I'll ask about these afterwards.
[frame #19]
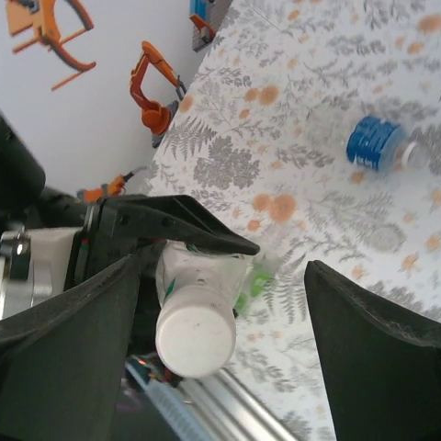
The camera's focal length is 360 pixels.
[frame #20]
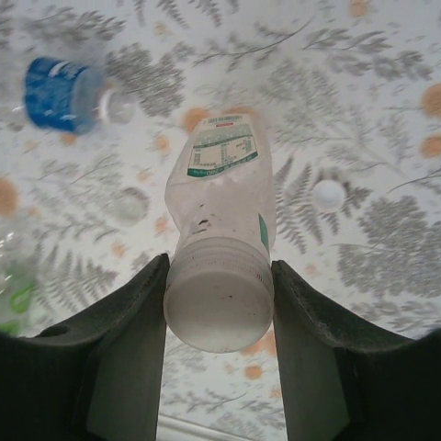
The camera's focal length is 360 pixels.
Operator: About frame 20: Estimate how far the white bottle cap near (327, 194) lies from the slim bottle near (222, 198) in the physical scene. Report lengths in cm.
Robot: 20.8 centimeters
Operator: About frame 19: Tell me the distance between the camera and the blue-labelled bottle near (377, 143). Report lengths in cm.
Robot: 43.3 centimeters
